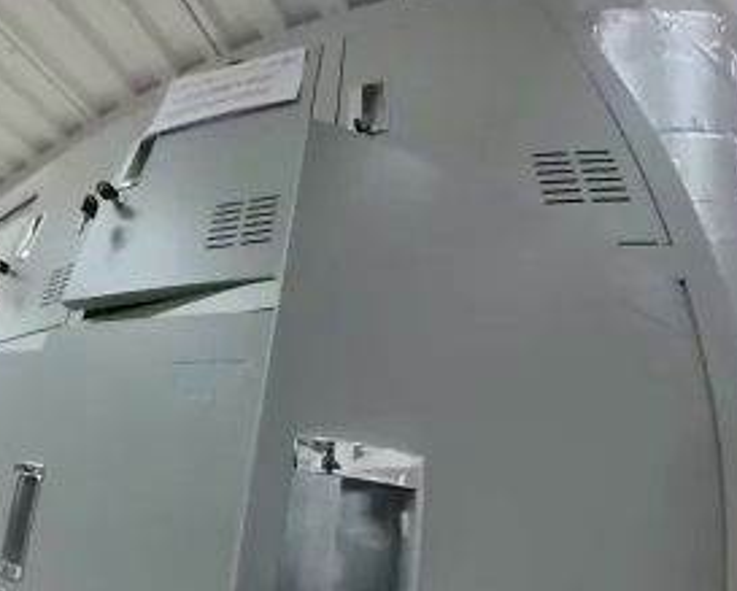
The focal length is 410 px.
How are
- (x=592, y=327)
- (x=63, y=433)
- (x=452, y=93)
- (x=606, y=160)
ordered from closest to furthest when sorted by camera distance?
(x=592, y=327), (x=63, y=433), (x=606, y=160), (x=452, y=93)

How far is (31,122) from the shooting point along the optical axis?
1704 mm

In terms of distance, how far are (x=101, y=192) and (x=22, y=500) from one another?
1.140 feet

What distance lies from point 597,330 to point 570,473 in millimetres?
84

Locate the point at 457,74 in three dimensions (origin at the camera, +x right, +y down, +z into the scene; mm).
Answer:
(100, -240, 455)

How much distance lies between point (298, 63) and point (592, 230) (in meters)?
0.449

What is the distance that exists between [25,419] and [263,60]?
575 mm

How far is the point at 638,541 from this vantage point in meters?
0.160

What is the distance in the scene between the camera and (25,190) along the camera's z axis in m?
1.802

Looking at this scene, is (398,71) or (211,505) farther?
(398,71)

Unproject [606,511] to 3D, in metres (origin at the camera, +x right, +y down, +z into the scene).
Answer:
(0.112, 0.088, 0.162)

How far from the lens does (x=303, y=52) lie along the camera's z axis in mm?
580

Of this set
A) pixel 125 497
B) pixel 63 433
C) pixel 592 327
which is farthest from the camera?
pixel 63 433

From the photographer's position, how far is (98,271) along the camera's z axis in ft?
1.274

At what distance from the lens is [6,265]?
0.525m

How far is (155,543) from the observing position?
0.725 ft

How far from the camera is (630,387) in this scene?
20.0 cm

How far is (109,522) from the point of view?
23.2cm

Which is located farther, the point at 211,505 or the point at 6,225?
the point at 6,225

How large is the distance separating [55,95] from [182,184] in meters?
1.926

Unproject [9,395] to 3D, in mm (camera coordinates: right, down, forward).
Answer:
(-388, 85, 331)

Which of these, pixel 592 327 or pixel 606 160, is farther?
pixel 606 160

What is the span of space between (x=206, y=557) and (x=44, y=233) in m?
0.626
